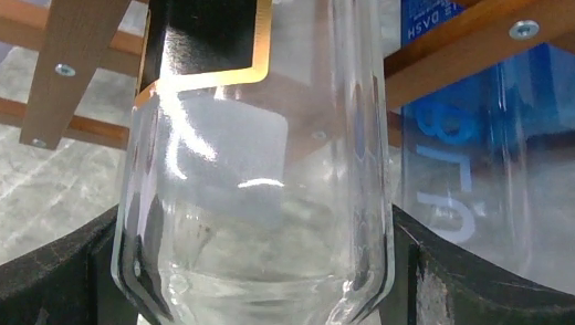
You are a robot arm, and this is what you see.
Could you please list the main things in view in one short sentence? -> A clear container with a dark label, wooden slats with screws, a blue and clear item with lettering, and black gripper fingers are in view.
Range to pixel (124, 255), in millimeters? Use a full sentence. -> In this image, the depth of pixel (124, 255) is roughly 111 millimeters.
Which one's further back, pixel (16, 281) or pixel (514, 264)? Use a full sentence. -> Looking at pixel (16, 281) and pixel (514, 264), the one further back is pixel (514, 264).
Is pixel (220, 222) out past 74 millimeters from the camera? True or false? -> true
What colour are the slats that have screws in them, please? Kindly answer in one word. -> Brown
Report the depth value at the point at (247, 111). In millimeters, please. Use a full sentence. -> The estimated depth of the point at (247, 111) from the camera is 110 millimeters.
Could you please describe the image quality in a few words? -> Slightly blurry, with bright reflections.
